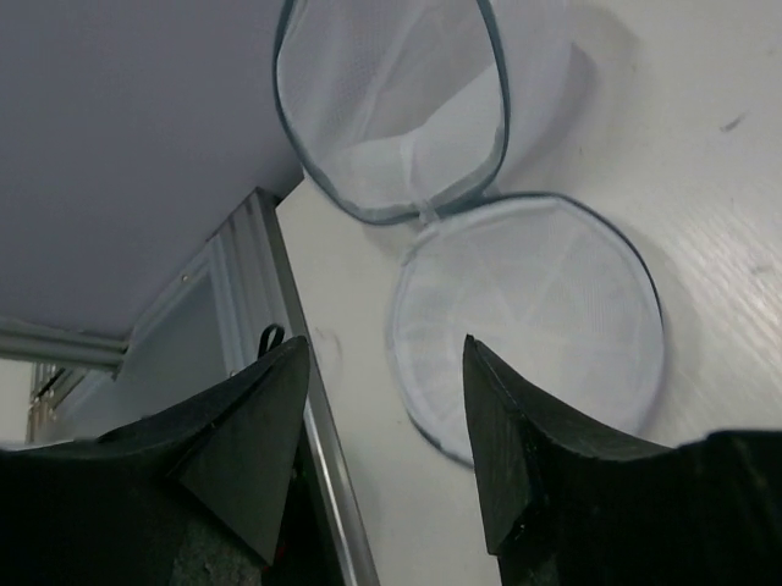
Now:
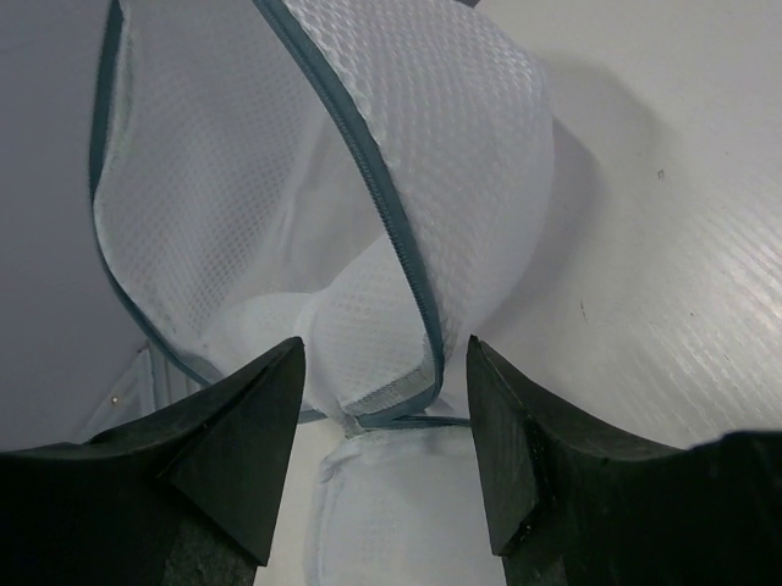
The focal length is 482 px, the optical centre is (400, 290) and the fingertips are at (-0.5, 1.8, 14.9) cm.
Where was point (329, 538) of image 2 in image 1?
[402, 307]
